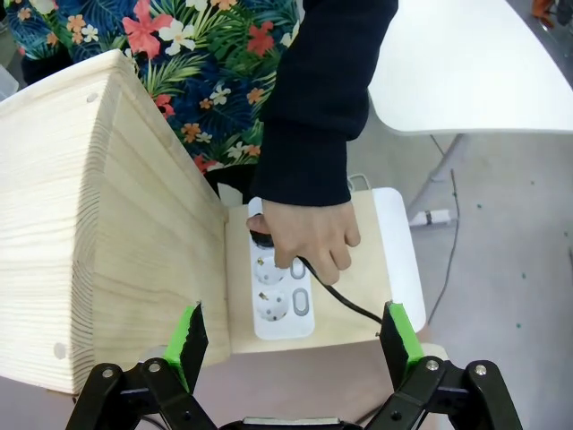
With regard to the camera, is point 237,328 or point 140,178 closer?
point 140,178

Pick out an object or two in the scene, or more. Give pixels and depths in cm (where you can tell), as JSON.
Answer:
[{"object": "white side table", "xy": [474, 63], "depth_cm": 59.0}, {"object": "cable", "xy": [345, 300]}, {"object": "power strip", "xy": [282, 296], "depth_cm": 36.0}]

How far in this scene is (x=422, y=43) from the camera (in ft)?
2.016

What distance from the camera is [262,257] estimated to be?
1.252 feet

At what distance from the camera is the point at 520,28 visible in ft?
2.086

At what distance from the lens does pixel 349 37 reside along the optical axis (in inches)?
9.92

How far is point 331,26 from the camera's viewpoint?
0.251m

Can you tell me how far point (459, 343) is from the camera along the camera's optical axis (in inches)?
46.74

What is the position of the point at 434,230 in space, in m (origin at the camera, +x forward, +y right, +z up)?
(1.365, 0.668, -0.037)

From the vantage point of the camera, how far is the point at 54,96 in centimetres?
16.4

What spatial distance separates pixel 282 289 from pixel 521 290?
56.13 inches

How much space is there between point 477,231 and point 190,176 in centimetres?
143.4

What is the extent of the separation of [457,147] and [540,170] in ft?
3.832

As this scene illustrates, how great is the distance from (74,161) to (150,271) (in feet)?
0.308

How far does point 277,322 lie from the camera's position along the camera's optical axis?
0.349 metres

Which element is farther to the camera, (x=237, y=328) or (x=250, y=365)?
(x=250, y=365)

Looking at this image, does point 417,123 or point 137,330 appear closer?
point 137,330

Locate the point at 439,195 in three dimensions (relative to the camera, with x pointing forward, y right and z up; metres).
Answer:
(1.419, 0.721, 0.127)
